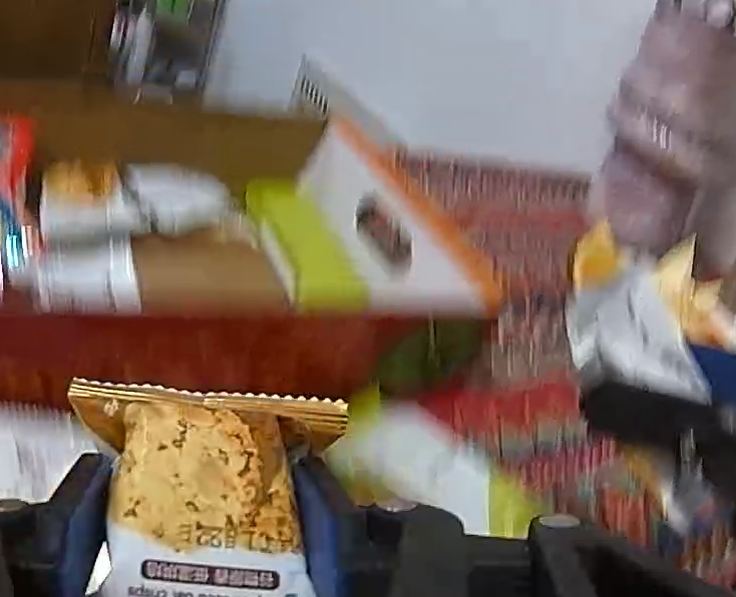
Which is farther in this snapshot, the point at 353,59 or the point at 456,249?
the point at 353,59

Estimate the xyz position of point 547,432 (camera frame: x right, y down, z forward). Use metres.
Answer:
(0.104, 0.074, 0.414)

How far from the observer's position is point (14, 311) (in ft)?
0.819

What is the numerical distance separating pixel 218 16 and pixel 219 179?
1.572 m

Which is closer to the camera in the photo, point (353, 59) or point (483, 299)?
point (483, 299)

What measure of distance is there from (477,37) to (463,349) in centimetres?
84.0

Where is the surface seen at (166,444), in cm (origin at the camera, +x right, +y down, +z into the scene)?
(-3.8, 2.8, 13.9)

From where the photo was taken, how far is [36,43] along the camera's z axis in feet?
3.207

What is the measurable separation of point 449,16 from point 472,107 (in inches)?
6.53

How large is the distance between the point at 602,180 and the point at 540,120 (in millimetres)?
304

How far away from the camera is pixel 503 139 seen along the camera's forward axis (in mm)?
1059

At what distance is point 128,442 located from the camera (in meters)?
0.137

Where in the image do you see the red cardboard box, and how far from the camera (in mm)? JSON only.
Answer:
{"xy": [111, 350], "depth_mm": 281}

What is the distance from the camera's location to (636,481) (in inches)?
15.86

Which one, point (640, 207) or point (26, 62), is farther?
point (26, 62)

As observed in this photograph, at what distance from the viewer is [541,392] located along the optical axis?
44.5 cm

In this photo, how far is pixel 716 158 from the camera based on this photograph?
647 mm

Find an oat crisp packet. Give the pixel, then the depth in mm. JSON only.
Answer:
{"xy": [198, 464], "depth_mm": 137}

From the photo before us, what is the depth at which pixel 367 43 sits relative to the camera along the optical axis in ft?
4.414
